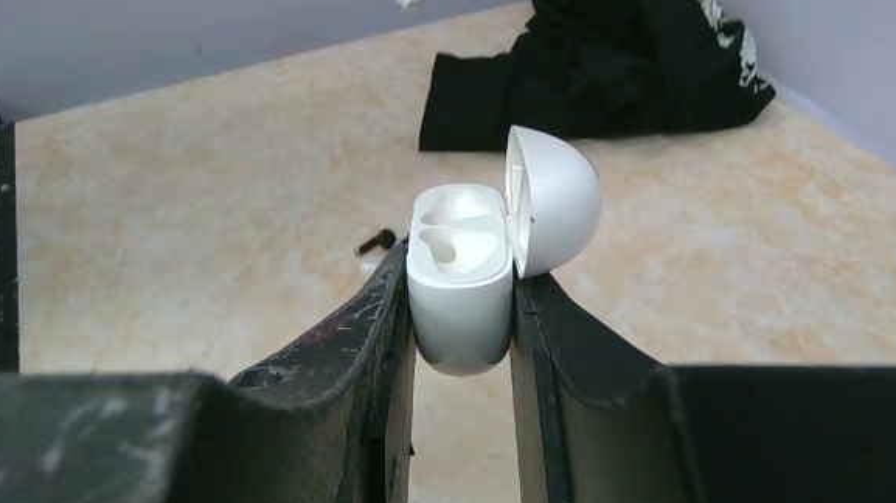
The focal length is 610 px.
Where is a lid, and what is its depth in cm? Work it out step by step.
Location: (552, 180)
Endpoints: (545, 134), (562, 264)
Apparent span = sqrt((562 - 545)^2 + (264 - 134)^2) = 131 px
Actual span ≈ 2.6 cm
Distance from the camera = focal length * actual span / apparent span = 610 * 2.6 / 131 = 12.1 cm
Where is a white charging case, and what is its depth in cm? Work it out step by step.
Location: (468, 239)
Endpoints: (416, 336), (562, 141)
Apparent span = sqrt((562 - 416)^2 + (336 - 141)^2) = 244 px
Actual span ≈ 4.8 cm
Distance from the camera = focal length * actual span / apparent span = 610 * 4.8 / 244 = 12.0 cm
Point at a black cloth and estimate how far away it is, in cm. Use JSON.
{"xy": [634, 50], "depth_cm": 60.1}
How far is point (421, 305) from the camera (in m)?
0.113
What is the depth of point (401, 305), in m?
0.113
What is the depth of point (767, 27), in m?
0.663
